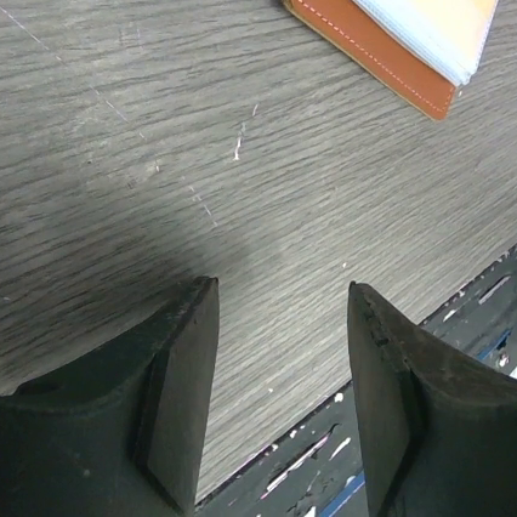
Give the lateral move that would center the gripper on the card holder at x=317, y=1. Give it in cm. Tell me briefly. Around 1.0 centimeters to the right.
By how much should the gripper move forward to bring its tips level with the card holder at x=317, y=1, in cm? Tell me briefly. About 5.8 centimeters along the axis.
